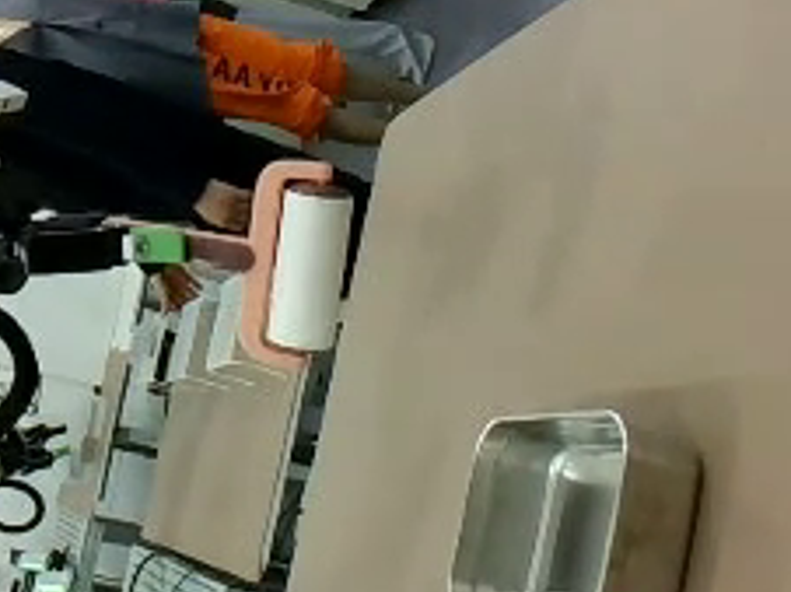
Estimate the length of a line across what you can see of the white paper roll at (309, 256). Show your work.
Real size ~ 10.0 cm
Opposite edges: (297, 349), (318, 193)
Size in the image = sqrt((318 - 297)**2 + (349 - 193)**2) = 157 px
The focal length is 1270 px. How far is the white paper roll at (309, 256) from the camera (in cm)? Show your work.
Depth = focal length * real size / size in the image = 1270 * 10.0 / 157 = 80.9 cm
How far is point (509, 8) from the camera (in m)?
3.302
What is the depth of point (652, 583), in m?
0.609
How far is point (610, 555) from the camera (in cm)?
59.7
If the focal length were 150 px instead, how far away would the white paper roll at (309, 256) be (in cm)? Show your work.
Depth = focal length * real size / size in the image = 150 * 10.0 / 157 = 9.6 cm
